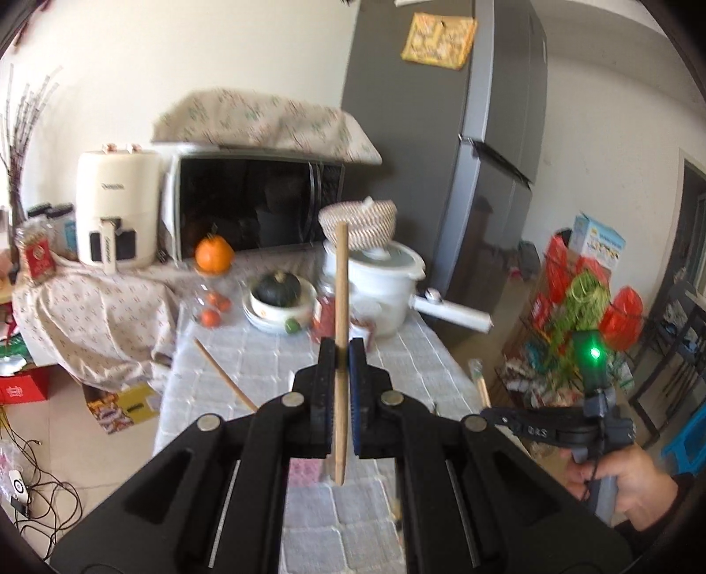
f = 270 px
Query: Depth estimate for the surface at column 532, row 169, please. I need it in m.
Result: 0.963
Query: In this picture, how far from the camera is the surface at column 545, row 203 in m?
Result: 2.130
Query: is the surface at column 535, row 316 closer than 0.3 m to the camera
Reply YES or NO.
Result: NO
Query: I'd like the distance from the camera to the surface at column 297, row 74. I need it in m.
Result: 0.772
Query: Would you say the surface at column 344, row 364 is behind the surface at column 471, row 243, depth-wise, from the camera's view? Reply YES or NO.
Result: NO
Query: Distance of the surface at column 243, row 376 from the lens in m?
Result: 0.445
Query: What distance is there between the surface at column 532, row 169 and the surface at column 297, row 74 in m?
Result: 1.096
